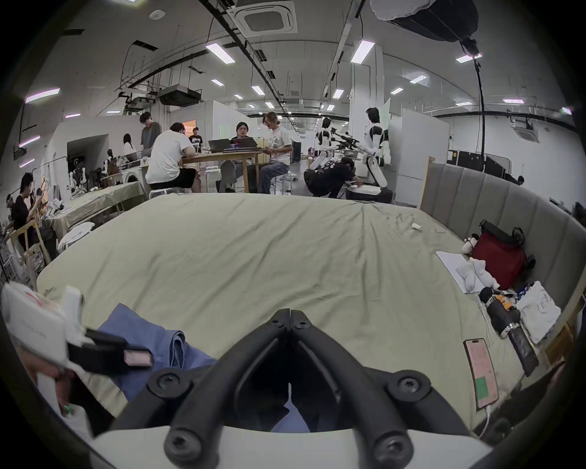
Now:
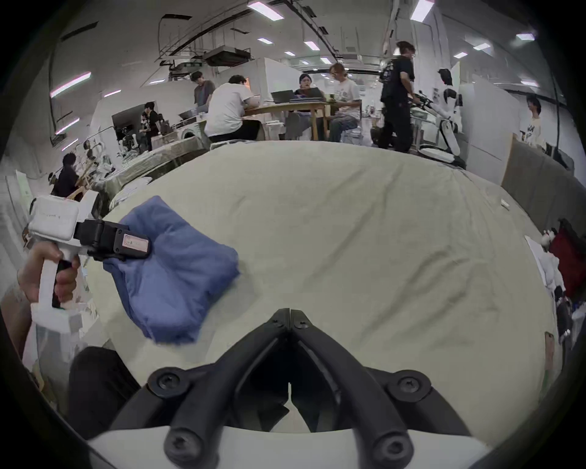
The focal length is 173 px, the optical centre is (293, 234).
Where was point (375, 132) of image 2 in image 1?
[308, 175]
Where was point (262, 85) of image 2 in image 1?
[207, 129]
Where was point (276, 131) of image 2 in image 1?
[214, 178]
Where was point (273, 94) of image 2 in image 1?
[210, 143]
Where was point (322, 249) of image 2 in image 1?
[201, 295]
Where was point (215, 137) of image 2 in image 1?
[154, 185]
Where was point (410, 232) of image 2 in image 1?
[280, 277]
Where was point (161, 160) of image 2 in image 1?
[104, 205]
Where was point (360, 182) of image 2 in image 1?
[254, 235]
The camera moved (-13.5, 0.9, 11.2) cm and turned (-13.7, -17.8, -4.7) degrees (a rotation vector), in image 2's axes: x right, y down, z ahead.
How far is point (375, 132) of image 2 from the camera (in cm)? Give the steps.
Same point in image 1: (308, 175)
Lens distortion: too large to triangulate
Estimated depth ≈ 279.9 cm
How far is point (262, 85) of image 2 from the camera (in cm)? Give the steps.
Same point in image 1: (207, 129)
Lens distortion: too large to triangulate
Estimated depth ≈ 485.6 cm
